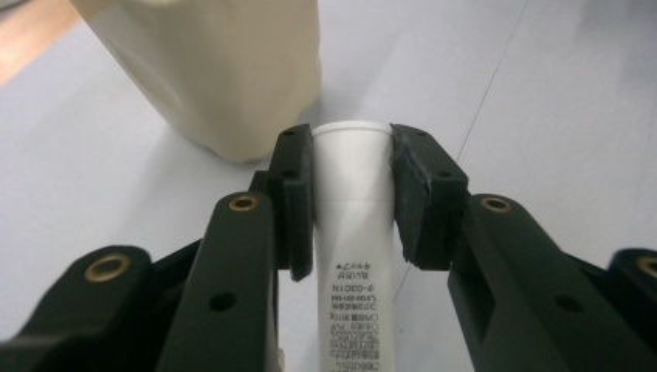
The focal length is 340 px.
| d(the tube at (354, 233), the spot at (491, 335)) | 3.6 centimetres. |
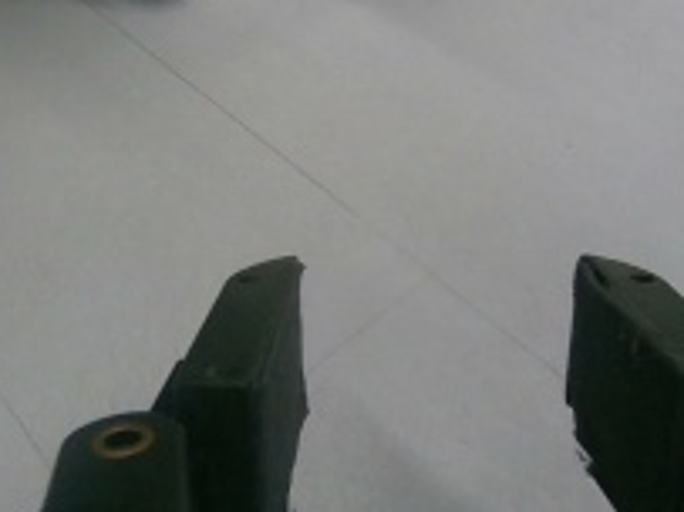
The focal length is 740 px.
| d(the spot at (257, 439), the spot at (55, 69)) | 19.7 centimetres. |
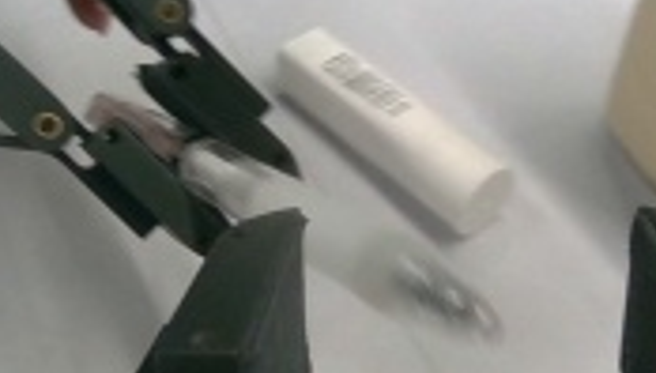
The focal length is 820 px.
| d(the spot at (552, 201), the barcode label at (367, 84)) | 6.9 centimetres. |
